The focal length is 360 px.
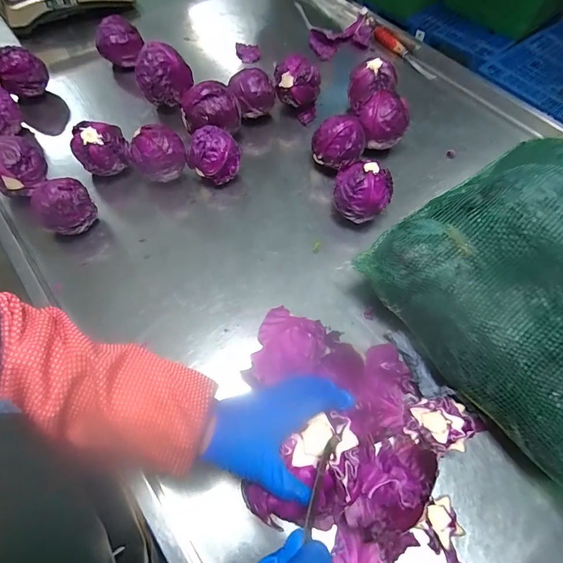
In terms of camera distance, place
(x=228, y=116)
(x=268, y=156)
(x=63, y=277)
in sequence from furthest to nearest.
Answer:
(x=268, y=156)
(x=228, y=116)
(x=63, y=277)

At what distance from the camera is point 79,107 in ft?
2.788

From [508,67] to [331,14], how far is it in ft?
4.724

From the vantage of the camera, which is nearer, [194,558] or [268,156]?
[194,558]

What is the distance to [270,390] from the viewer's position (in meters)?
0.394

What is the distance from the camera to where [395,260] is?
0.509m

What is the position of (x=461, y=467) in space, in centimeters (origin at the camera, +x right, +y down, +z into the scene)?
(25.0, 25.8, 49.6)

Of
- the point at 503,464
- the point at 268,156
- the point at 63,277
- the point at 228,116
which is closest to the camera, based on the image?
the point at 503,464

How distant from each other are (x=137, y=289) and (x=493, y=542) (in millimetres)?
630

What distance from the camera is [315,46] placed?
92.6cm

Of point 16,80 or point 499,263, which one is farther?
point 16,80

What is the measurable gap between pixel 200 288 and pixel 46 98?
647mm

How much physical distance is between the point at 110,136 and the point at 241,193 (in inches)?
10.53

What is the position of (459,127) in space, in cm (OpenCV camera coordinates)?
(43.0, -37.4, 86.4)

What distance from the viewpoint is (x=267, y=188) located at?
2.445 feet

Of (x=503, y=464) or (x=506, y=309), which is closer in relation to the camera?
(x=506, y=309)

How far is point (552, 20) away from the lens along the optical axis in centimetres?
205.6

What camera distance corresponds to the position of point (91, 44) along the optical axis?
1.018 m

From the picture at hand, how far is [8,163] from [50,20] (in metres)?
0.616

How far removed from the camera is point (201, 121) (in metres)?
0.715

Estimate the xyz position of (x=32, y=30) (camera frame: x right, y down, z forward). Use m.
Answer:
(-0.666, -0.670, 0.952)

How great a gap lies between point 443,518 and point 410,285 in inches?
11.85

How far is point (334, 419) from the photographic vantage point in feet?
1.242
